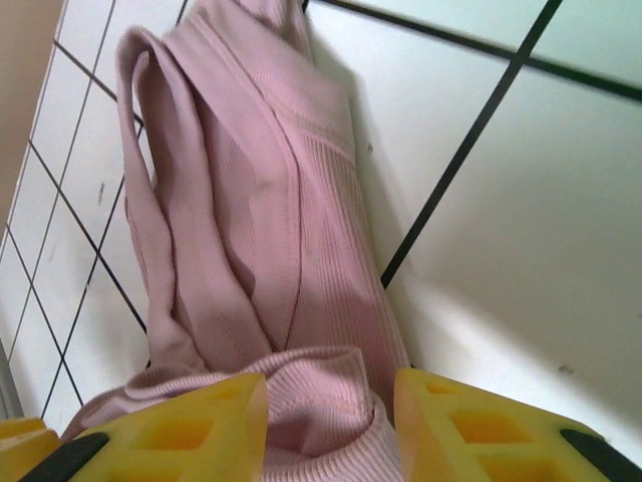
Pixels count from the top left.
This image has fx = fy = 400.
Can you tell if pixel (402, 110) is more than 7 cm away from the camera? Yes.
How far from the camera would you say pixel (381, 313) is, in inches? Looks like 5 in.
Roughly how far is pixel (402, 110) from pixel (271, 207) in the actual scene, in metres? Best guess: 0.07 m.
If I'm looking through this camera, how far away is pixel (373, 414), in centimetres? Roughly 12 cm from the viewpoint.
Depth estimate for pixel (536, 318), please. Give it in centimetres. Around 11 cm.
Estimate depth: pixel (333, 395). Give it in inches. About 5 in from the camera.
